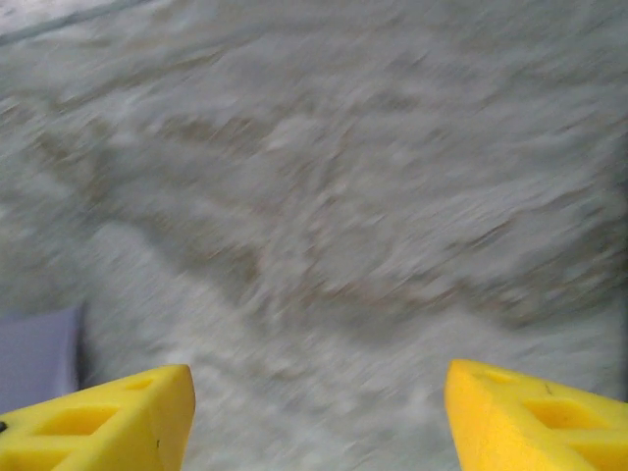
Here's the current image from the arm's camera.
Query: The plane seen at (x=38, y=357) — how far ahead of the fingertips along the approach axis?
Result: 16.9 cm.
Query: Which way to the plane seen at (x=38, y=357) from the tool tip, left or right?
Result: Left.
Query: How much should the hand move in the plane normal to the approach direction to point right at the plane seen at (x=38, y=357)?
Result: Left by 22.6 cm, then down by 15.0 cm.
